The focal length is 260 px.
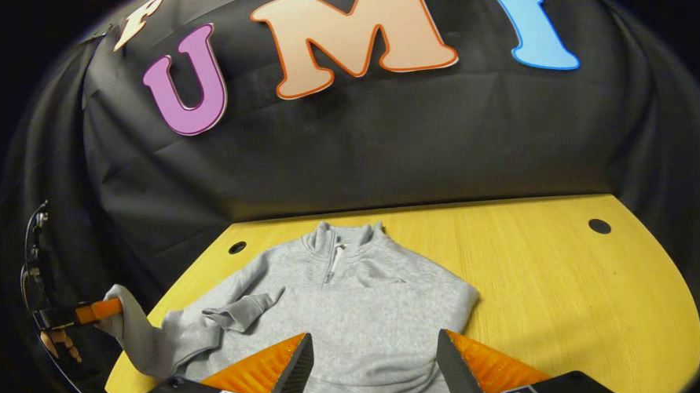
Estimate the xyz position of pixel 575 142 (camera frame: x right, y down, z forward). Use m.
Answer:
(0.481, -0.164, 0.374)

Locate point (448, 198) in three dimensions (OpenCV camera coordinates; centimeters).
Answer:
(22.3, 0.0, 54.6)

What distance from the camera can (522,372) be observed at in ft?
0.210

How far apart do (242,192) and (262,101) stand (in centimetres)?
30.0

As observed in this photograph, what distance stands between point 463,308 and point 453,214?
30.0cm

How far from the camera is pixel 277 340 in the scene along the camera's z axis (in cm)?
30.7

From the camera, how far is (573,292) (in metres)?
0.227

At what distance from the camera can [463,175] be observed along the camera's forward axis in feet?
1.657

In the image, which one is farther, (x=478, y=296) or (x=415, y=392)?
(x=478, y=296)

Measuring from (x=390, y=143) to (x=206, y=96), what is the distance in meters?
0.484

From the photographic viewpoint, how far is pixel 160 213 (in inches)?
26.20

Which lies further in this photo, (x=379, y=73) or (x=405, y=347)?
(x=379, y=73)

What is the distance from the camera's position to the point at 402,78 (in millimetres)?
453

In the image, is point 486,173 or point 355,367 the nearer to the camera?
point 355,367

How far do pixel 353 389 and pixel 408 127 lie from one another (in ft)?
1.679

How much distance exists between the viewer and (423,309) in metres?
0.267

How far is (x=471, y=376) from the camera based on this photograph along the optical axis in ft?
0.235

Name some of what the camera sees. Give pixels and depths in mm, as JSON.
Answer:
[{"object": "grey quarter-zip fleece sweatshirt", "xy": [357, 320], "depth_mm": 298}]
